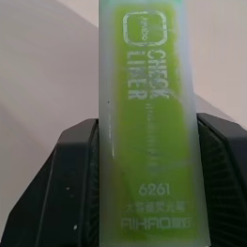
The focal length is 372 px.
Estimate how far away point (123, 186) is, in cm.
8.2
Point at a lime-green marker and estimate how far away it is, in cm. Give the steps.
Pixel: (149, 117)
Opposite edges: (99, 89), (192, 88)
Size in the image = sqrt((192 - 99)**2 + (89 - 88)**2) = 93 px
Real size ~ 2.2 cm
Depth = focal length * real size / size in the image = 372 * 2.2 / 93 = 8.8 cm
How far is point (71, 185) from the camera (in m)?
0.07
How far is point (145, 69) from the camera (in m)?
0.09
